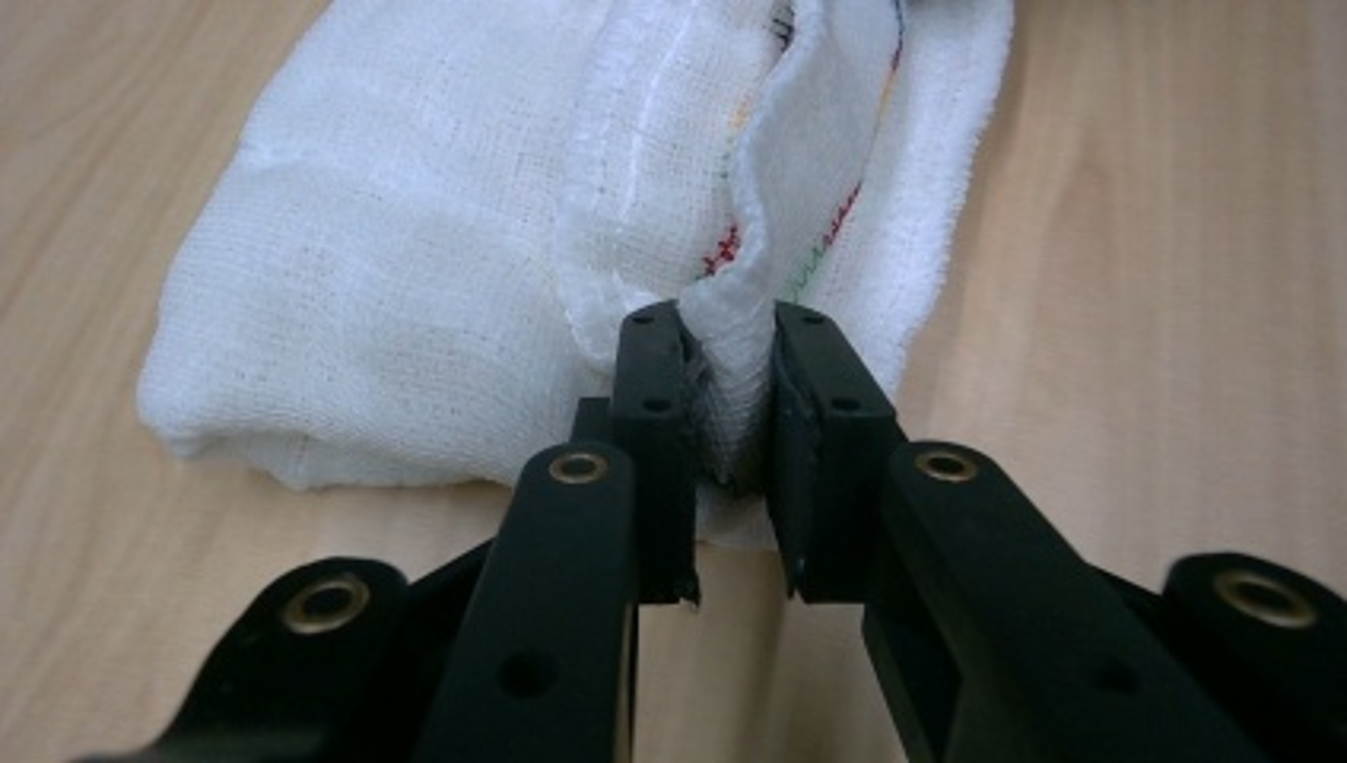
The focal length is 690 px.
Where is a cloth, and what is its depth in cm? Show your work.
Pixel: (522, 166)
Edge pixels: (216, 189), (941, 279)
Apparent size = sqrt((941 - 216)**2 + (279 - 189)**2) = 731 px
Real size ~ 12.6 cm
Depth = focal length * real size / apparent size = 690 * 12.6 / 731 = 11.9 cm
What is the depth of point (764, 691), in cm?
10.3
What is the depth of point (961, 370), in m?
0.119
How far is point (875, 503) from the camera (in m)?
0.079
